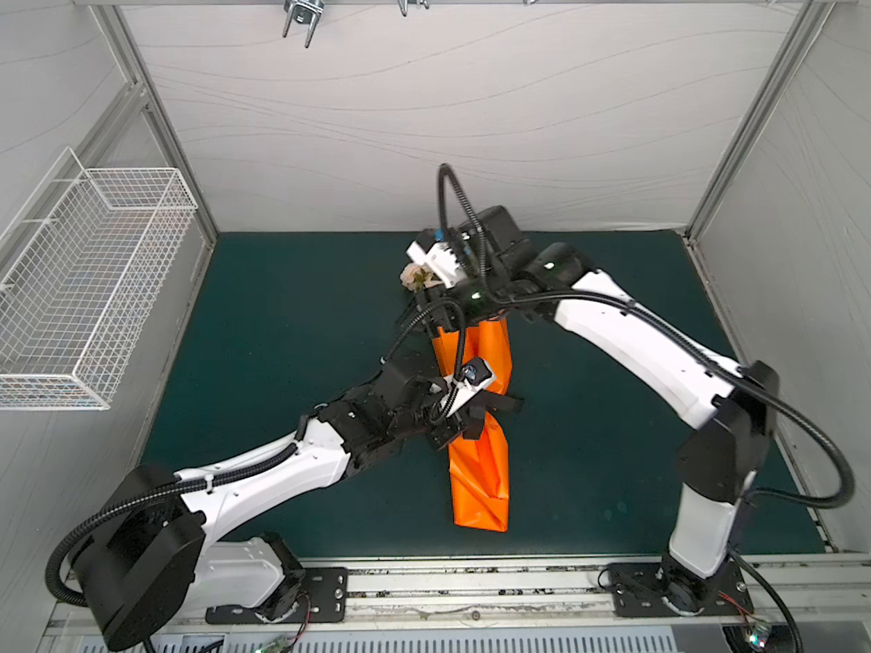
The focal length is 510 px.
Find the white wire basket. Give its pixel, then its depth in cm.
(55, 314), 69.6 cm
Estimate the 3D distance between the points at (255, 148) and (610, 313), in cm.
84.2
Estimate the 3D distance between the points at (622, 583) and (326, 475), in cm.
50.6
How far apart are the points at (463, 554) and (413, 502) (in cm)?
11.1
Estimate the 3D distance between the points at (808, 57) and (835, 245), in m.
0.348
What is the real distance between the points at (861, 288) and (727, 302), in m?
0.378
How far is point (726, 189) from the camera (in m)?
1.145
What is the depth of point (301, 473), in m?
0.525
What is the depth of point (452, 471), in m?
0.788
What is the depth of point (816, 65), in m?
0.911
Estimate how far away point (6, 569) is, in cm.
65.6
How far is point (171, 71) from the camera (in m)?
0.954
